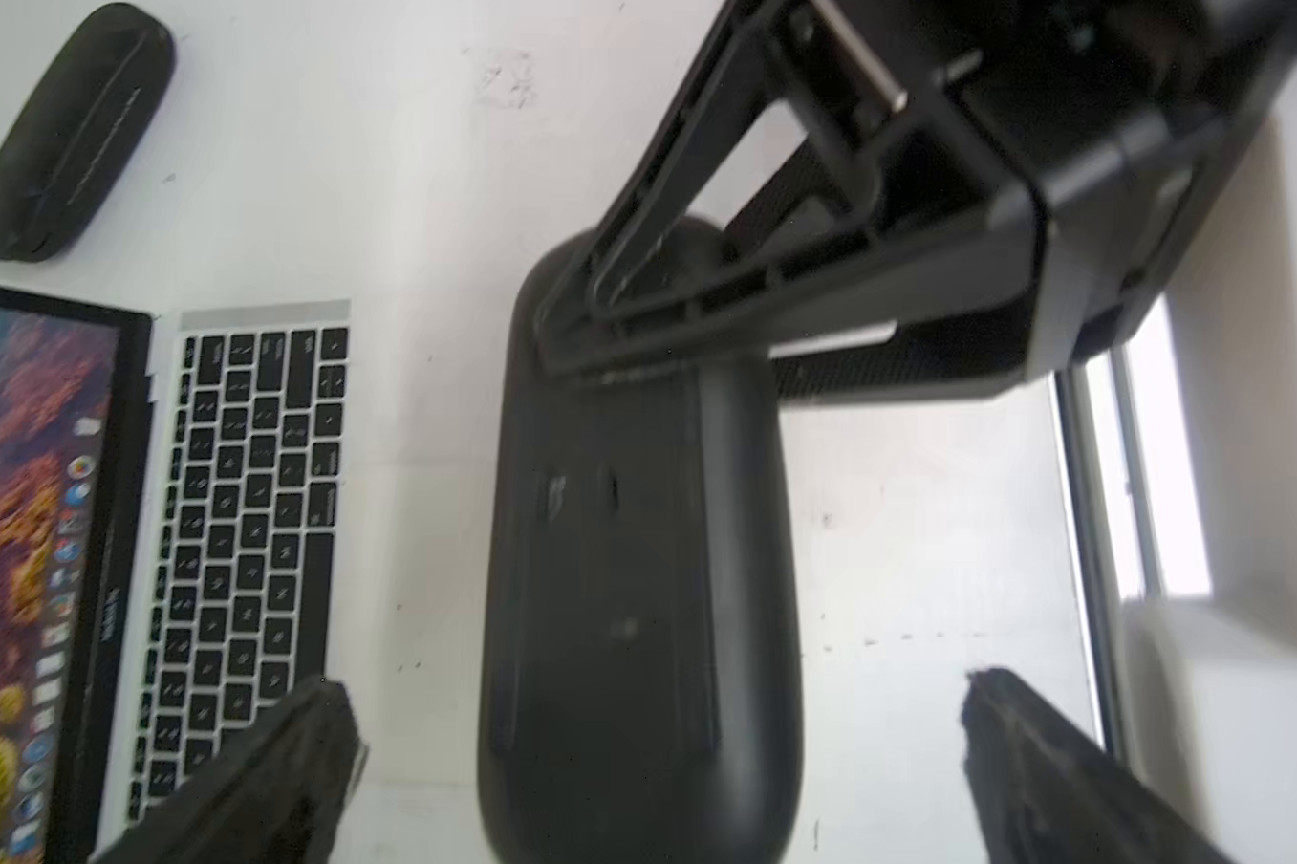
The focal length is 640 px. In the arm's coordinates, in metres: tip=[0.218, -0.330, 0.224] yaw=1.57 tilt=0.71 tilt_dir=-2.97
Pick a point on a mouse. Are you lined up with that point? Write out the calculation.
Mouse: pixel (637, 566)
Spot straight below the gripper: (663, 698)
Gap right in the image ≈ -0.005 m
Gap up in the image ≈ 0.017 m
Image right, in the arm's axes = (cos(yaw), sin(yaw)) = (cos(1.57), sin(1.57)) = (0.001, 1.000)
Image up, in the arm's axes = (-sin(yaw), cos(yaw)) = (-1.000, 0.001)
Move = gap right × image right + gap up × image up = -0.005 × (0.001, 1.000) + 0.017 × (-1.000, 0.001) = (-0.017, -0.005) m
New position = tip + move = (0.218, -0.330) + (-0.017, -0.005) = (0.201, -0.335) m
Length of the move = √((-0.017)² + (-0.005)²) = 0.018 m
Lined up (within 0.02 m)? 0.018 < 0.02, so yes
